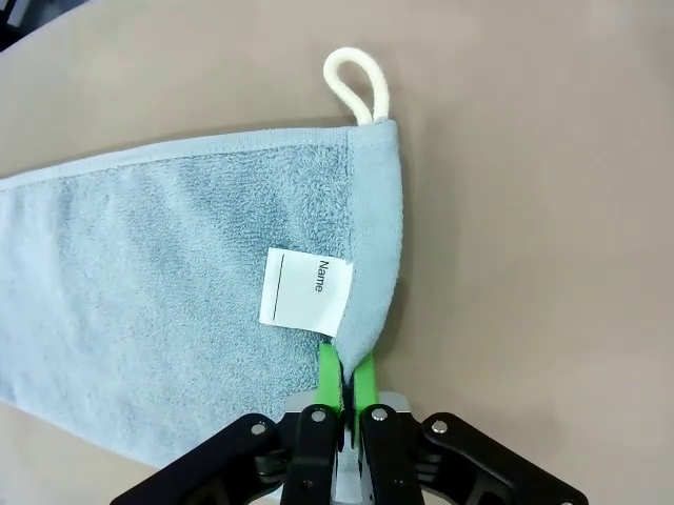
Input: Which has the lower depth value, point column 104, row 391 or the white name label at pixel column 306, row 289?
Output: The white name label at pixel column 306, row 289.
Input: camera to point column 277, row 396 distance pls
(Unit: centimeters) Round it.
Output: 16 cm.
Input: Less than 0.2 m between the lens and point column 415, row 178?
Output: Yes.
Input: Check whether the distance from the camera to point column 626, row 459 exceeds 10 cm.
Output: Yes.
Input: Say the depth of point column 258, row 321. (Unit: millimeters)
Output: 160 mm.
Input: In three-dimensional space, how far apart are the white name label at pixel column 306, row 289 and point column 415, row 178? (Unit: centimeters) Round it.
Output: 6 cm.
